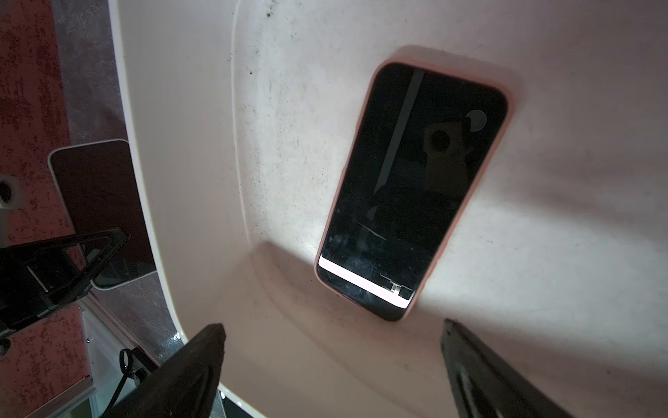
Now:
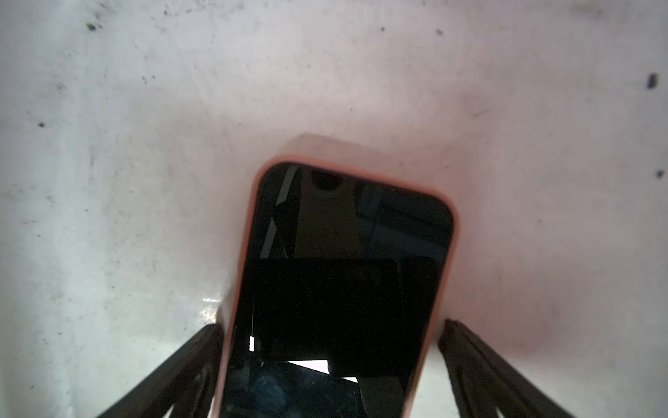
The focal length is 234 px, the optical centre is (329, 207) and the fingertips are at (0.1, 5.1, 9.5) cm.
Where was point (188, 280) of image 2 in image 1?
[314, 149]
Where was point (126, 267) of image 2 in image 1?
[285, 144]
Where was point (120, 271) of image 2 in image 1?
[283, 146]
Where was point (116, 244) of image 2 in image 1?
[281, 132]
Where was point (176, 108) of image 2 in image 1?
[306, 48]
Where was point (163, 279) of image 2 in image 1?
[302, 149]
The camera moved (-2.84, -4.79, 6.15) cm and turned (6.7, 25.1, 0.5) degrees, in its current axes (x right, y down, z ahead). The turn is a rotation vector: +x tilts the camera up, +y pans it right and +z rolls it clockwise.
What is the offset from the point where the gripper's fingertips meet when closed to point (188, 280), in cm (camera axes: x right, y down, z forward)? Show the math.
Match in image 1: (314, 149)
Lens distortion: small, but non-square pixels can throw off triangulation
Depth ≈ 9.6 cm
Right of the camera ≈ -5.8 cm
Down from the camera ≈ 2.8 cm
Offset = (right, down, depth) − fingertips = (-5.8, 2.8, 9.6) − (0.1, 5.1, 9.5) = (-5.9, -2.3, 0.1) cm
Between the fingers? no
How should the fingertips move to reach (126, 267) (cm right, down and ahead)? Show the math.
Match in image 1: (285, 144)
Lens distortion: small, but non-square pixels can throw off triangulation
Depth ≈ 9.5 cm
Right of the camera = (x − centre x) × depth / focal length = (126 − 329) × 9.5 / 234 = -8.2 cm
Down from the camera = (y − centre y) × depth / focal length = (267 − 207) × 9.5 / 234 = 2.4 cm
Offset = (right, down, depth) − fingertips = (-8.2, 2.4, 9.5) − (0.1, 5.1, 9.5) = (-8.3, -2.7, 0.0) cm
Between the fingers? no
